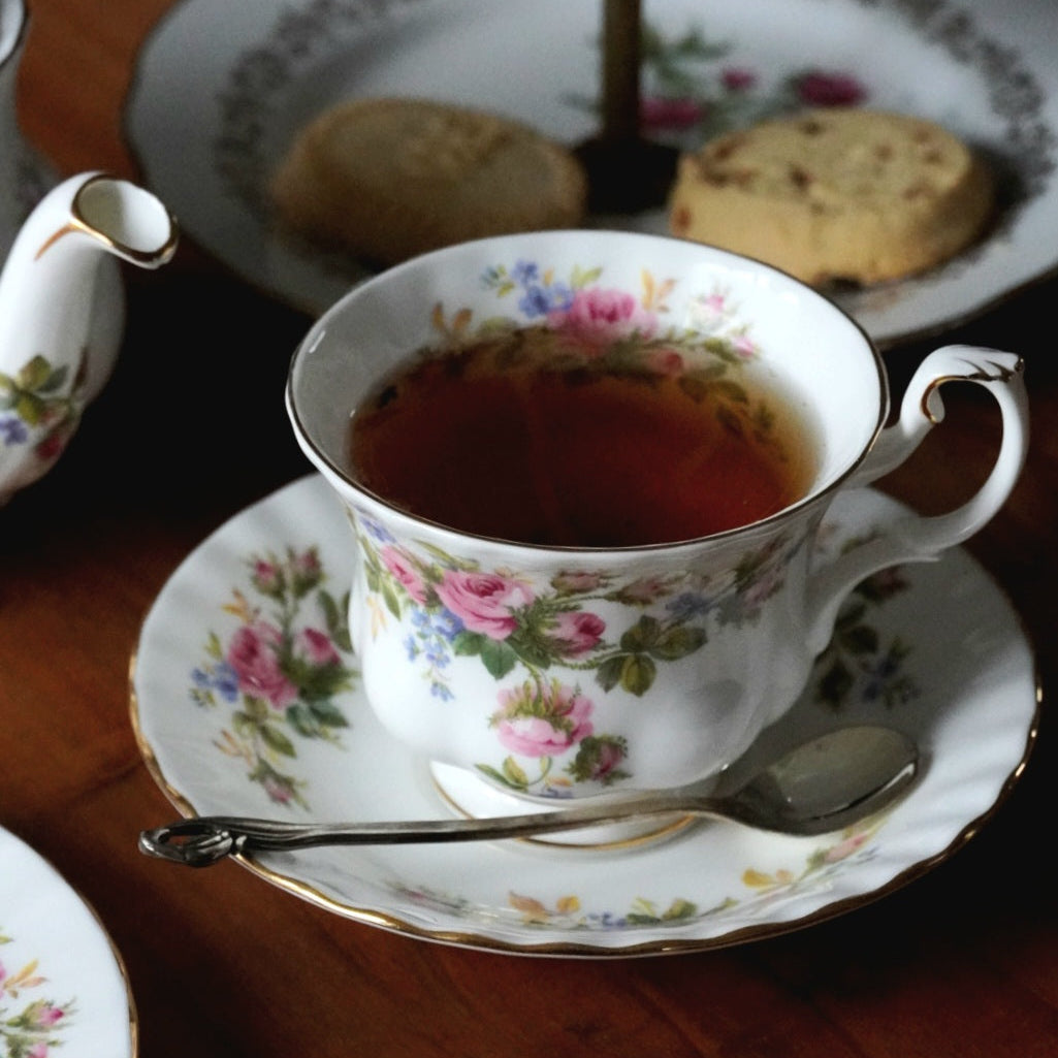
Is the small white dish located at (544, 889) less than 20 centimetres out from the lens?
no
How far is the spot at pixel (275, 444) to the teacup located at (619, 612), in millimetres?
131 millimetres
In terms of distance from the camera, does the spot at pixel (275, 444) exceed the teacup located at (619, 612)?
yes
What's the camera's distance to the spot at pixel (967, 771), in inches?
13.8 inches
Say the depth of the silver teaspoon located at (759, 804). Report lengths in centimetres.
35.7 centimetres
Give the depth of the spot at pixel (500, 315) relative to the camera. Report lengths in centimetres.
37.9 centimetres
